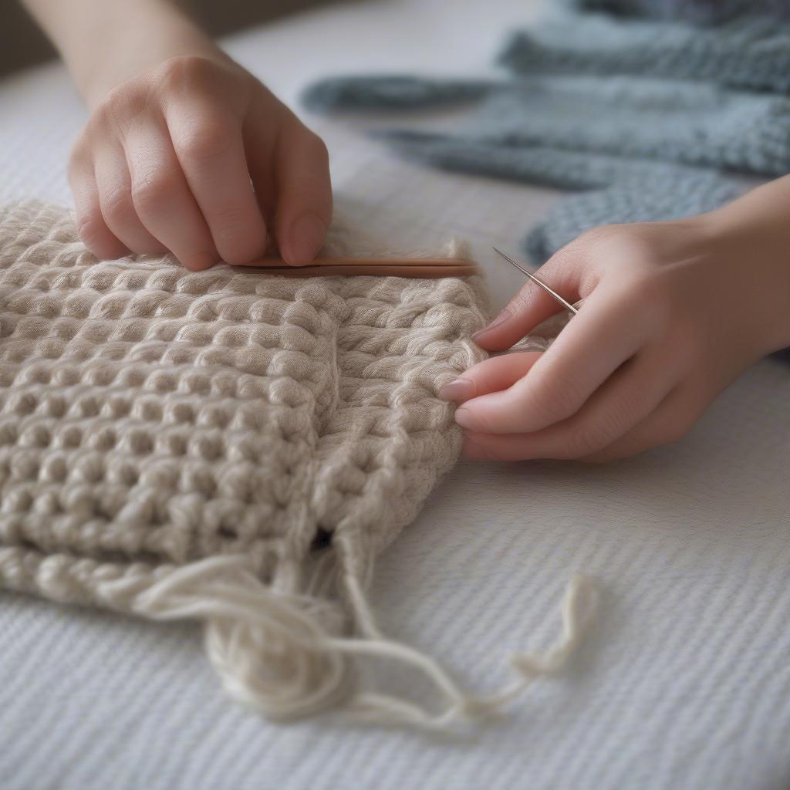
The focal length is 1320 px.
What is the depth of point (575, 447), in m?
0.444
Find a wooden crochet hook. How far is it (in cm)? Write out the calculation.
Pixel: (369, 267)
Edge pixels: (237, 267), (476, 267)
Size in pixels = 476 − 237 = 239 px
True size ≈ 8.7 cm
Depth = focal length × true size / size in pixels = 1320 × 8.7 / 239 = 48.1 cm
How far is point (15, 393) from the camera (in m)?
0.422
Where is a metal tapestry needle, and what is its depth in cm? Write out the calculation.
Pixel: (538, 282)
Edge pixels: (492, 248), (578, 312)
Size in pixels = √((578 − 492)² + (312 − 248)²) = 107 px
True size ≈ 3.7 cm
Depth = focal length × true size / size in pixels = 1320 × 3.7 / 107 = 45.6 cm
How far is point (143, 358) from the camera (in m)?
0.434
